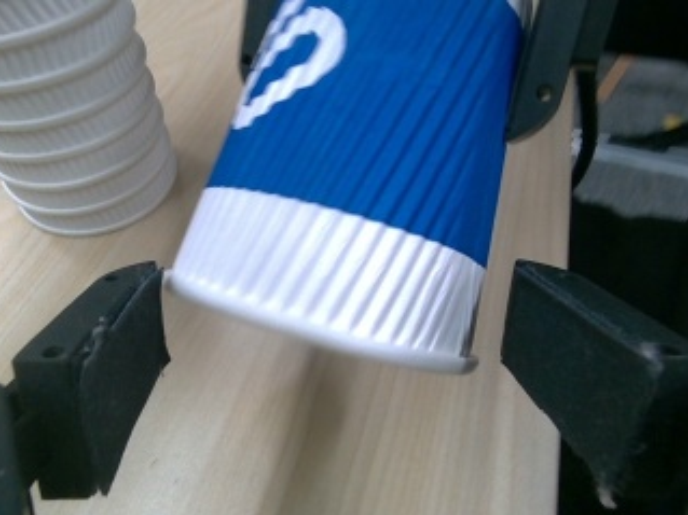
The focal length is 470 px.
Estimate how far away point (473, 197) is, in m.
0.092
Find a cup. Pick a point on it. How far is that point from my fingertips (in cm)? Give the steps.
Where the fingertips would meet: pixel (329, 289), depth ≈ 11.4 cm
Cup: pixel (335, 251), depth ≈ 8.2 cm
Ahead = object depth - fingertip depth = 8.2 - 11.4 = -3.2 cm
Right of the fingertips ≈ -0.2 cm
Down from the fingertips ≈ -0.9 cm
Distance = √(ahead² + right² + down²) = √((-3.2)² + (-0.2)² + (-0.9)²) = 3.3 cm
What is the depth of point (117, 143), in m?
0.187
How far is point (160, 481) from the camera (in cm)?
15.2
